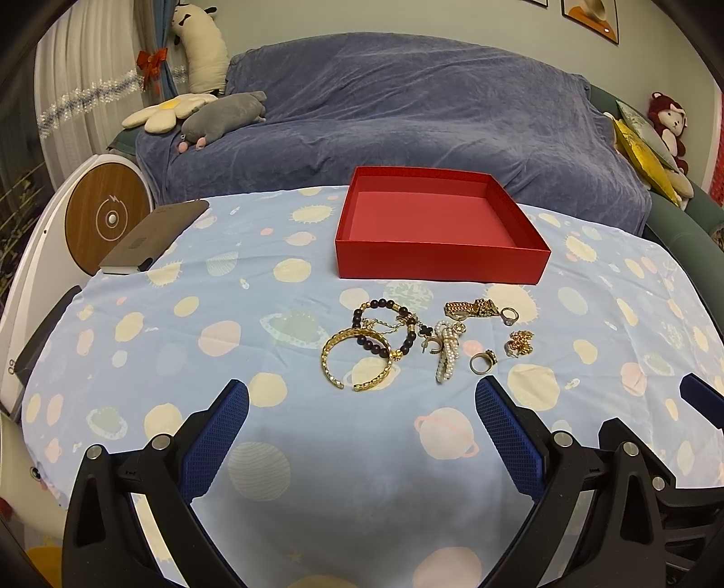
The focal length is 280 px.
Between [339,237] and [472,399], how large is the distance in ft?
0.682

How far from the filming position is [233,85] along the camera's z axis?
3.574ft

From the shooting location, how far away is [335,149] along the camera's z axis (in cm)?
81.0

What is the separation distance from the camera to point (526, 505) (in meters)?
0.136

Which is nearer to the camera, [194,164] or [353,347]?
[353,347]

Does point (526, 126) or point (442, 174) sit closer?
point (442, 174)

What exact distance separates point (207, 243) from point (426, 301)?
329mm

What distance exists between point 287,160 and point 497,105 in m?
0.967

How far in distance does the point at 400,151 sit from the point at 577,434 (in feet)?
2.829

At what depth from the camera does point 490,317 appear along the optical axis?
26.5cm

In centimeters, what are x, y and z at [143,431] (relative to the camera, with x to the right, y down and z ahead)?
(-19.9, 11.5, 17.5)

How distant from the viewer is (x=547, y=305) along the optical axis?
0.274 metres

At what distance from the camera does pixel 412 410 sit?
0.201m

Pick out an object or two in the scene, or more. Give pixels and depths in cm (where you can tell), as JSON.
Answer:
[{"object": "gold ring", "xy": [482, 362]}, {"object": "table", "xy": [190, 343], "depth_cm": 24.7}, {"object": "gold bangle", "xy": [357, 359]}, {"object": "empty red box", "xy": [441, 271], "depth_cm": 29.3}, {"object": "wooden disc", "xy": [108, 222]}, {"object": "dark bead bracelet", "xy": [385, 327]}]

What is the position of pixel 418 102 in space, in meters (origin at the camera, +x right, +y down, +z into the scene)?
(0.235, -0.866, 0.964)

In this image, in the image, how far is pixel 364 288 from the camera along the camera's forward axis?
0.296 m

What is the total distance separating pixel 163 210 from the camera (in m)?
0.450

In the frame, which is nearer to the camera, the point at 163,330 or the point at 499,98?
the point at 163,330
